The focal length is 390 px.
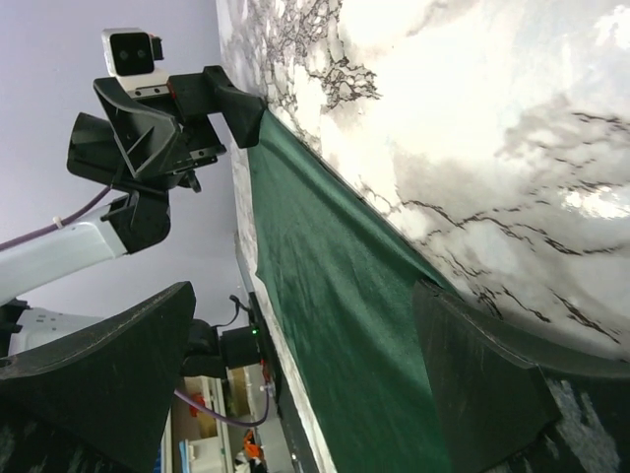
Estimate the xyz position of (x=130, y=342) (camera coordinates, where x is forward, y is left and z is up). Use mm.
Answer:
(99, 48, -27)

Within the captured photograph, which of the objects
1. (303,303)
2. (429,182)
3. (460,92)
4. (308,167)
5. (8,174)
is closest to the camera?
(460,92)

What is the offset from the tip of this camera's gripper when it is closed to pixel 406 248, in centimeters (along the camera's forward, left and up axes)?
(1.0, -4.2, 1.5)

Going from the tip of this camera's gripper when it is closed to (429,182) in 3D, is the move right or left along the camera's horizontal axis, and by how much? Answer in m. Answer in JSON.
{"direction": "right", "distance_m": 0.046}

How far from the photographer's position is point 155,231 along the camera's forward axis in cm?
47.4

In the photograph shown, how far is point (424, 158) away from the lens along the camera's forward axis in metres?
0.14

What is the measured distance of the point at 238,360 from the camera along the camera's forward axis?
0.60 metres

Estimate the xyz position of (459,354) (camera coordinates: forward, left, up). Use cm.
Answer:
(10.2, -3.7, -3.1)

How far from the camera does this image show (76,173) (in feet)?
1.44

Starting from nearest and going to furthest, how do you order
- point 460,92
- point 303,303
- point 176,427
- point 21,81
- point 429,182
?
point 460,92 → point 429,182 → point 303,303 → point 21,81 → point 176,427

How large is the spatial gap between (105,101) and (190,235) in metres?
0.48

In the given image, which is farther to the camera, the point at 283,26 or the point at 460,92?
the point at 283,26

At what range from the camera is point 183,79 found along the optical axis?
16.46 inches

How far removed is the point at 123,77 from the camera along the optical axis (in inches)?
15.72

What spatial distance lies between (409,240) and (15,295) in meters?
0.51

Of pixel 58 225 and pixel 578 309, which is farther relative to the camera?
pixel 58 225

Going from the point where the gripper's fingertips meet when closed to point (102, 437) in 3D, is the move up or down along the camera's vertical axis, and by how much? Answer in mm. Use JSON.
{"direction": "down", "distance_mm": 25}

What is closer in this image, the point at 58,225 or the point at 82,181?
the point at 58,225

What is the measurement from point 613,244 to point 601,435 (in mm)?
41

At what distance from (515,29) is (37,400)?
0.421ft

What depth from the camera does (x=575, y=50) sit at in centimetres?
8.0

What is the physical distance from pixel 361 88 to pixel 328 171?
6.7 cm

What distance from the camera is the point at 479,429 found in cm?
8.9

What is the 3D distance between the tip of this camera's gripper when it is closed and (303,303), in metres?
0.19

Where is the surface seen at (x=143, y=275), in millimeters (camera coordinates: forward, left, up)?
(830, 377, -80)

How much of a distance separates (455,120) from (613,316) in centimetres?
6.8

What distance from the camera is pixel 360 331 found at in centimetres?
22.0
